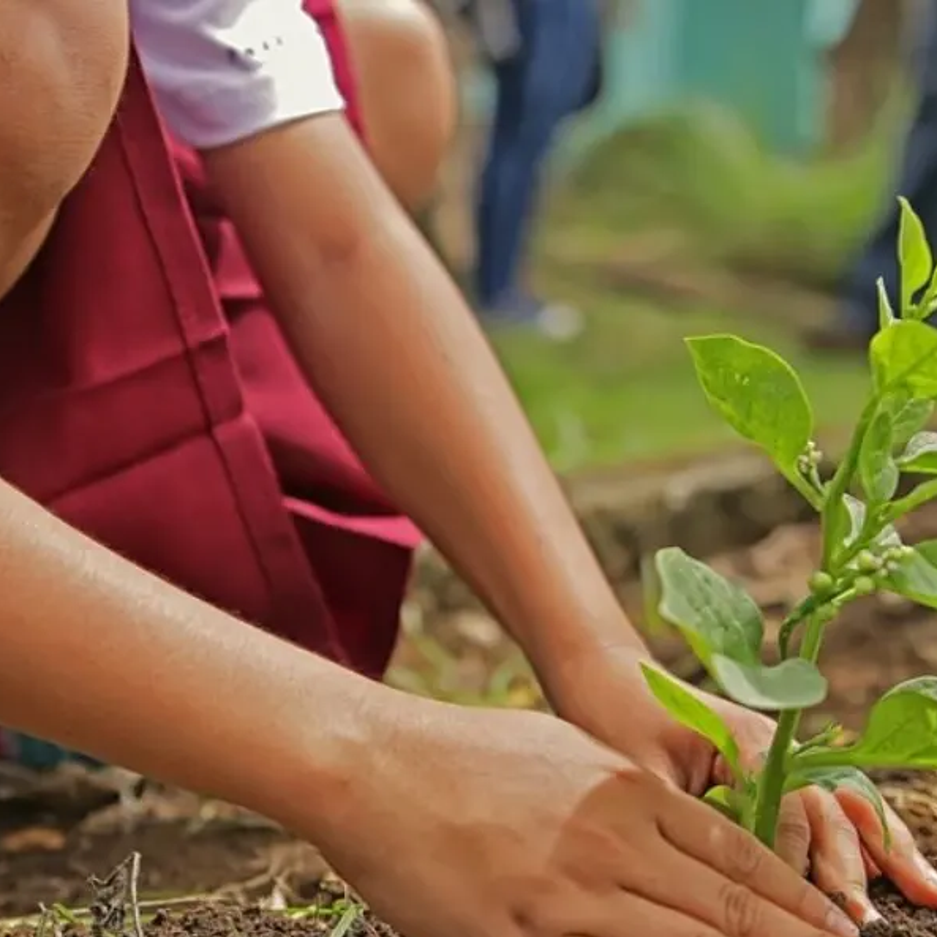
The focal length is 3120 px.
<question>Depth estimate for the seedling, please.</question>
<answer>approx. 958 millimetres</answer>
